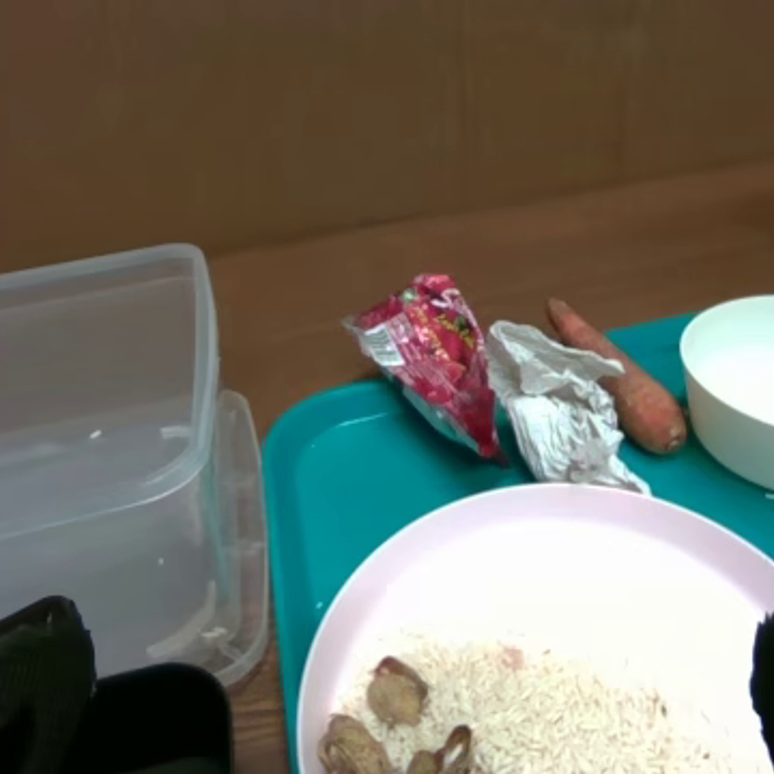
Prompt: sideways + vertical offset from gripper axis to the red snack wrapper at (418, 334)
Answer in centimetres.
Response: 0.3 cm left and 7.1 cm down

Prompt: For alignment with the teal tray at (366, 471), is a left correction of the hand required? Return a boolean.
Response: True

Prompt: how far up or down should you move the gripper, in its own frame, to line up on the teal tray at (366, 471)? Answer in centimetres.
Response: 12.2 cm down

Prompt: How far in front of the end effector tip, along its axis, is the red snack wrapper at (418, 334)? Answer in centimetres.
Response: 29.2 cm

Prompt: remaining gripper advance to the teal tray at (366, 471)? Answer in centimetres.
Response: 23.0 cm

